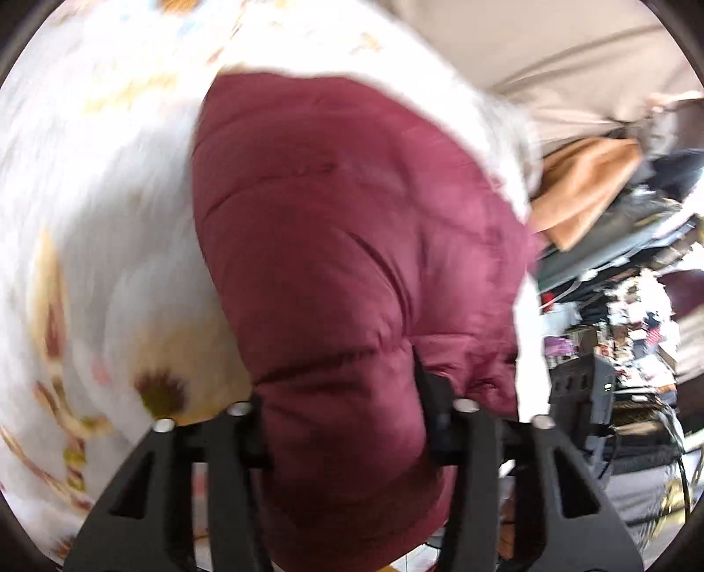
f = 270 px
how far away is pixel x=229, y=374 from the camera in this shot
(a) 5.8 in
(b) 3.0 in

(a)

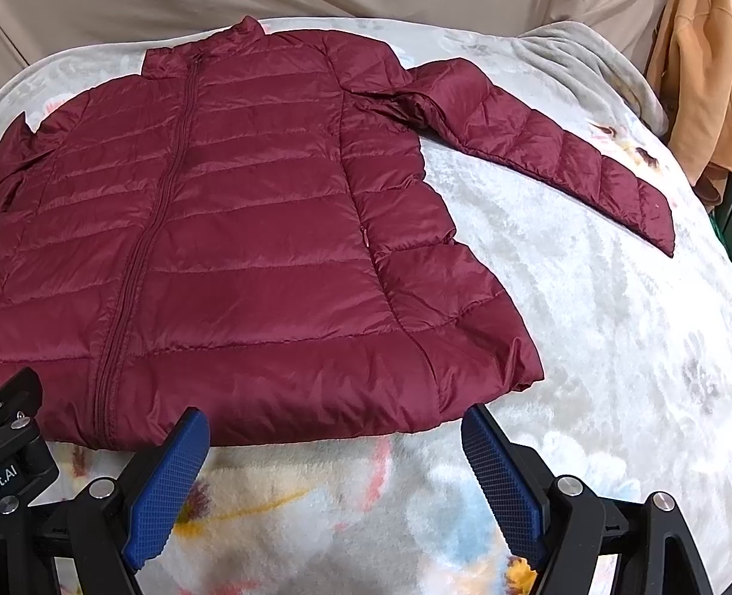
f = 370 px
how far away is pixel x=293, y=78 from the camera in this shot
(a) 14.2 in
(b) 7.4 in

(a)

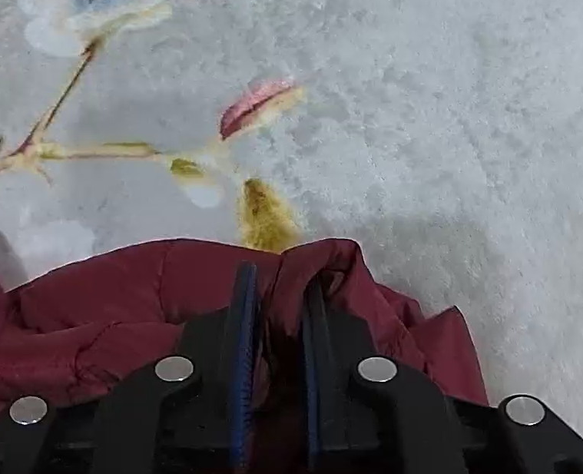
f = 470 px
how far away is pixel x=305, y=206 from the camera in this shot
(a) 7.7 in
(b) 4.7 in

(a)

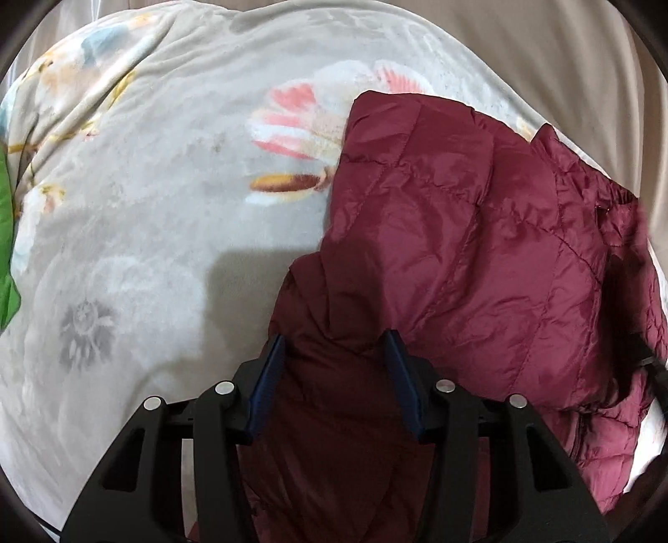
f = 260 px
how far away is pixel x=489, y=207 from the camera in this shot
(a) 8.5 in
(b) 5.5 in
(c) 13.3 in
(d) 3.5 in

(b)

